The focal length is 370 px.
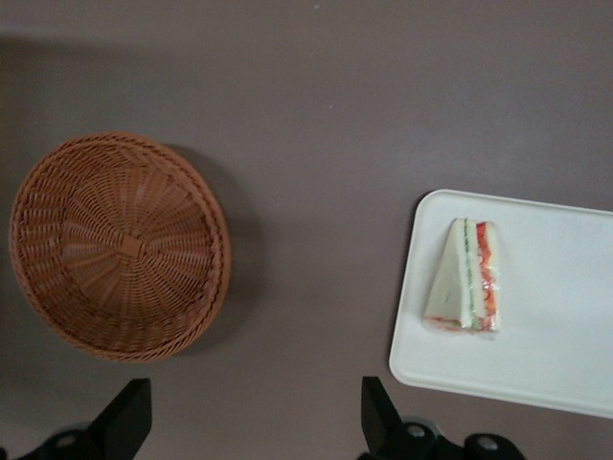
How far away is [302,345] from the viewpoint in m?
0.515

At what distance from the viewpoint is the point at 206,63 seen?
474mm

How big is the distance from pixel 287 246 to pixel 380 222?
0.415 ft

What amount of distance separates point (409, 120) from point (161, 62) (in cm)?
32.7

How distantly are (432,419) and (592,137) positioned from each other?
1.369 feet

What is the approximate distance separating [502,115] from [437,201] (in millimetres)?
130

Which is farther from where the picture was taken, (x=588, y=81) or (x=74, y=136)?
(x=74, y=136)

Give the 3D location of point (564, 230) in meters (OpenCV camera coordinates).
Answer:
(0.322, -0.006, 0.465)

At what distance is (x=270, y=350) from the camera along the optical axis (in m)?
0.520

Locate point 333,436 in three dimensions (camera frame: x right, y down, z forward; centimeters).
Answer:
(3.5, 28.8, 52.9)

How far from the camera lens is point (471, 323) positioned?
0.409 metres

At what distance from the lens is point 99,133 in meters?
0.439

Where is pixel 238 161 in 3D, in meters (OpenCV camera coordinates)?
(-0.092, -0.096, 0.487)

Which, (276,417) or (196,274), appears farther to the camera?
(276,417)

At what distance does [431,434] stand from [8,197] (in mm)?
630

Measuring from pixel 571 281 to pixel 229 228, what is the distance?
44.9cm

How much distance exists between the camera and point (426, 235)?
47.9 centimetres

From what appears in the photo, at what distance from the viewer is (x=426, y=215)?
0.475 m

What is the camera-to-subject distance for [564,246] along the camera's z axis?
0.467m

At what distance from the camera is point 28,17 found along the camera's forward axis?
1.592 ft
